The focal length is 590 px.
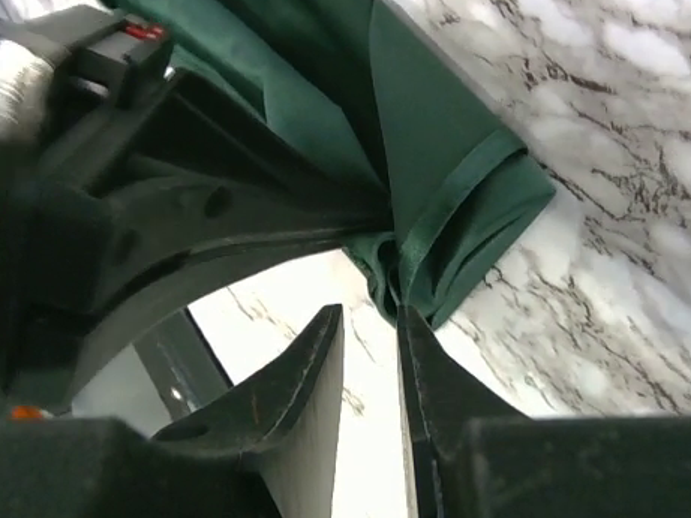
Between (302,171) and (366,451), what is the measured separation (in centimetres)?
15.6

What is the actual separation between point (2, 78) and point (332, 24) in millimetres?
134

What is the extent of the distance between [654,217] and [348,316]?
0.491ft

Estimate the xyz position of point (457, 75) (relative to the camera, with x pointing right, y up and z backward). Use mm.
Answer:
(36, 58, -182)

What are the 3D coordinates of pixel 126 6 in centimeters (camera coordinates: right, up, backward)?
(-9.7, 11.3, -26.7)

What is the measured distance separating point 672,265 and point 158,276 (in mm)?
127

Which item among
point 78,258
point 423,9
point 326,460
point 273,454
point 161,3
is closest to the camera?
point 273,454

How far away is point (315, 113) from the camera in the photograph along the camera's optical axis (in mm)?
209

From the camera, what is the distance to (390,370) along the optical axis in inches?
10.03

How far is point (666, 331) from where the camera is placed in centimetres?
15.2

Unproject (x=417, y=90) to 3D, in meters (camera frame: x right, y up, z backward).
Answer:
(0.022, 0.050, -0.173)

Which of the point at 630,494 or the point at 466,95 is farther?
the point at 466,95

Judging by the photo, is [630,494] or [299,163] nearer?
[630,494]

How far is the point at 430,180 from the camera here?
166mm

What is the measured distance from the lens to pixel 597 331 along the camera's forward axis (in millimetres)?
169

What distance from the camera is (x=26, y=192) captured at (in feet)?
0.318

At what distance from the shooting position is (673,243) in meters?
0.144

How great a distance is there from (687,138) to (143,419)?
0.560 m

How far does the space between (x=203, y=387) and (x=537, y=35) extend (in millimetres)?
357

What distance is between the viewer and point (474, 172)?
161 mm

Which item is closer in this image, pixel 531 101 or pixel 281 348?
pixel 531 101

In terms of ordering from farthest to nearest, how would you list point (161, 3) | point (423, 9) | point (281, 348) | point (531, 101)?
point (281, 348) → point (161, 3) → point (423, 9) → point (531, 101)

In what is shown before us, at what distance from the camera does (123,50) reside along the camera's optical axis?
144mm
